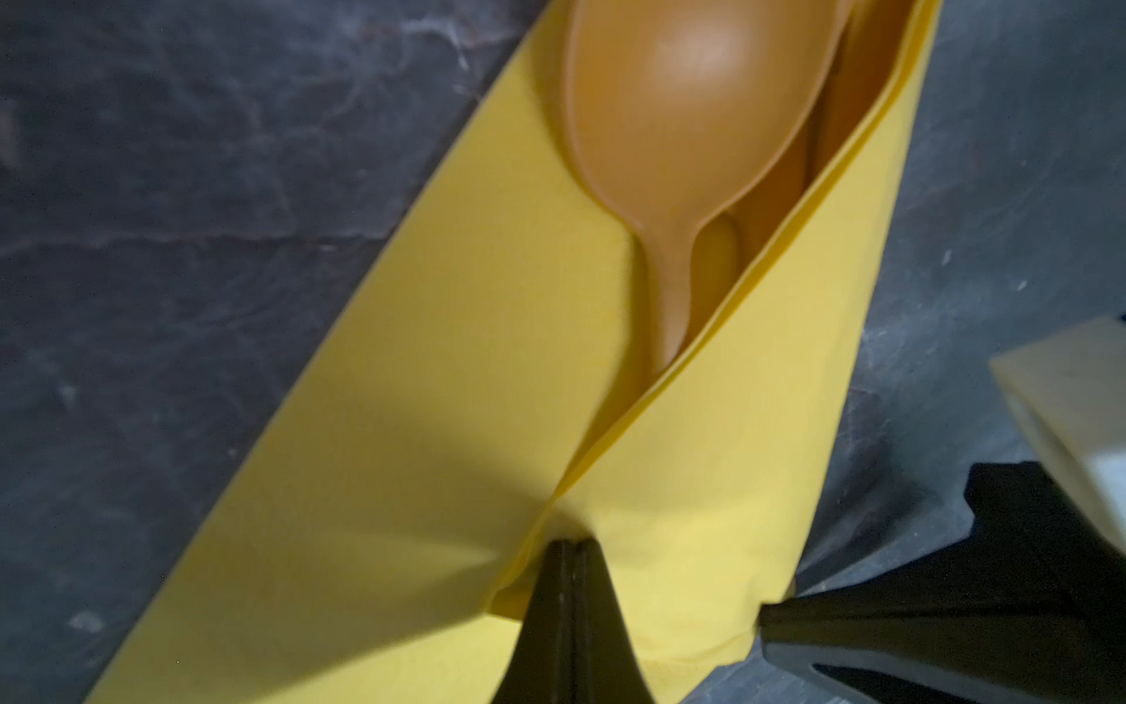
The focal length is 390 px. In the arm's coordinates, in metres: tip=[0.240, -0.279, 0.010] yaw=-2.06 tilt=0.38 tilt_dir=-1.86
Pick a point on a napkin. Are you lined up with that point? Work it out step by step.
Napkin: pixel (427, 427)
Spot straight below the gripper: (567, 567)
Error right in the picture ~ -0.026 m
Error up in the picture ~ 0.043 m
Picture right, in the arm's axes = (cos(yaw), sin(yaw)) = (cos(-2.06), sin(-2.06)) = (-0.470, -0.883)
Picture up, in the arm's axes = (-sin(yaw), cos(yaw)) = (0.883, -0.470)
Move = error right * picture right + error up * picture up = -0.026 * (-0.470, -0.883) + 0.043 * (0.883, -0.470) = (0.050, 0.003) m
New position = tip + move = (0.240, -0.279) + (0.050, 0.003) = (0.290, -0.276) m
Length of the move = sqrt(0.050**2 + 0.003**2) = 0.050 m
Lined up (within 0.02 m)? 0.050 >= 0.02, so no
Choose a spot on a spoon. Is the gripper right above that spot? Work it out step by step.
Spoon: pixel (688, 110)
Spot straight below the gripper: (567, 567)
Error right in the picture ~ 0.017 m
Error up in the picture ~ 0.091 m
Picture right, in the arm's axes = (cos(yaw), sin(yaw)) = (cos(-2.06), sin(-2.06)) = (-0.470, -0.883)
Picture up, in the arm's axes = (-sin(yaw), cos(yaw)) = (0.883, -0.470)
Move = error right * picture right + error up * picture up = 0.017 * (-0.470, -0.883) + 0.091 * (0.883, -0.470) = (0.072, -0.058) m
New position = tip + move = (0.240, -0.279) + (0.072, -0.058) = (0.312, -0.337) m
Length of the move = sqrt(0.072**2 + (-0.058)**2) = 0.092 m
Lined up (within 0.02 m)? 0.092 >= 0.02, so no
